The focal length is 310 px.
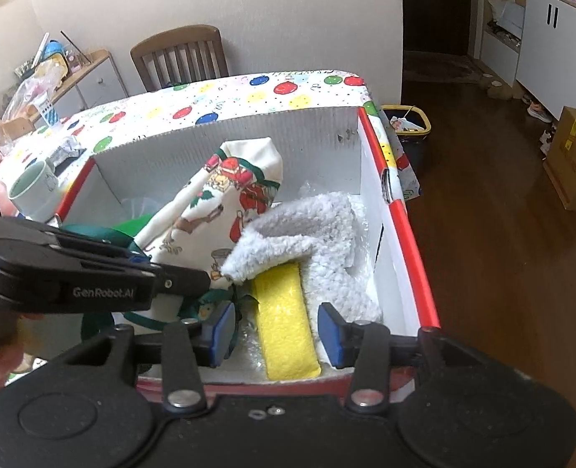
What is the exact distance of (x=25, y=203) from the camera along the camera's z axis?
0.335 meters

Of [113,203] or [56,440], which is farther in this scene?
[113,203]

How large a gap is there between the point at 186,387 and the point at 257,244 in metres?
0.144

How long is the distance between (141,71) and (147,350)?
56.03 inches

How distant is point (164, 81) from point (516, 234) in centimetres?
169.4

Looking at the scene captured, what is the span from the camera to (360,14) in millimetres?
965

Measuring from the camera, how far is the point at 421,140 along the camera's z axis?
3.781 feet

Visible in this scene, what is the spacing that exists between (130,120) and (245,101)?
251 millimetres

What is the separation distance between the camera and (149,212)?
1.065ft

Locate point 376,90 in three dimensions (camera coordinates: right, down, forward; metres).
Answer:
(0.394, -0.632, 1.231)

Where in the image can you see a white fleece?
[305, 236]

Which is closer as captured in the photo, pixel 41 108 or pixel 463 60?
pixel 41 108

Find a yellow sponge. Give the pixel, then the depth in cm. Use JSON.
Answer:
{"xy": [286, 328], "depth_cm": 20.4}

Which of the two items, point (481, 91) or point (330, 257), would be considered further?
point (481, 91)

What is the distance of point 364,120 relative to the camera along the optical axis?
230 millimetres

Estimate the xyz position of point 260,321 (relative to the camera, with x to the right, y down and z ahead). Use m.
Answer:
(-0.019, 0.061, 0.211)

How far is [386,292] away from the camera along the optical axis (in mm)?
200

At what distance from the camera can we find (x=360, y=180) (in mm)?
304

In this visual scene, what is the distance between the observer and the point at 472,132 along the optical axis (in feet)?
5.061
